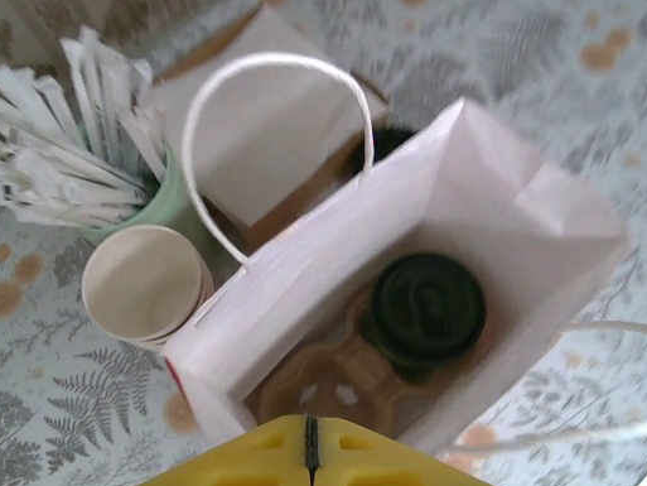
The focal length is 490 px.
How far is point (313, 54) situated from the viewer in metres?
0.550

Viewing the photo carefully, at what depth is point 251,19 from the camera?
22.46 inches

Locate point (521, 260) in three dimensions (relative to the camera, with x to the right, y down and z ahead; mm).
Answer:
(129, 12, 326)

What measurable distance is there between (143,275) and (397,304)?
7.52 inches

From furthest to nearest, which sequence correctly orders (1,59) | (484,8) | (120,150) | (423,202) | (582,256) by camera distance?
1. (484,8)
2. (1,59)
3. (120,150)
4. (423,202)
5. (582,256)

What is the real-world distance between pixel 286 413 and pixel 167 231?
0.199 metres

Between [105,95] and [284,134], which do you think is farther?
[284,134]

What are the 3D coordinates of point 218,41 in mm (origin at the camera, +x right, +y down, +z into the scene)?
(-121, -231, 566)

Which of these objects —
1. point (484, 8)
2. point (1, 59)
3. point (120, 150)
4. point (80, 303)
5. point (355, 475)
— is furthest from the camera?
point (484, 8)

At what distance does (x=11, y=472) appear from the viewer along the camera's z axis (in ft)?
1.455

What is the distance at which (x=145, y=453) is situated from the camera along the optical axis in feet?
1.471

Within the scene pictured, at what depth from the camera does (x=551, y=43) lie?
2.017 feet

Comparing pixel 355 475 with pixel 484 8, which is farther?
pixel 484 8

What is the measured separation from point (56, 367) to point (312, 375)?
26.3 centimetres

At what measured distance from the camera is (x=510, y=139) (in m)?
0.266

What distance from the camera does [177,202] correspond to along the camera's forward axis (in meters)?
0.404

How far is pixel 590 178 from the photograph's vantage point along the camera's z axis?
0.545m

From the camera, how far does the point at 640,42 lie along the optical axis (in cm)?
61.1

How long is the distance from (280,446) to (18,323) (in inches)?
20.78

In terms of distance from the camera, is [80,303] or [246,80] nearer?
[80,303]

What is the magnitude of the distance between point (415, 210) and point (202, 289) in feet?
0.555

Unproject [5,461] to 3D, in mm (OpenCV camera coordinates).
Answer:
(-306, 210, 447)

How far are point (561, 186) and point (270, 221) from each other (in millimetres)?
296
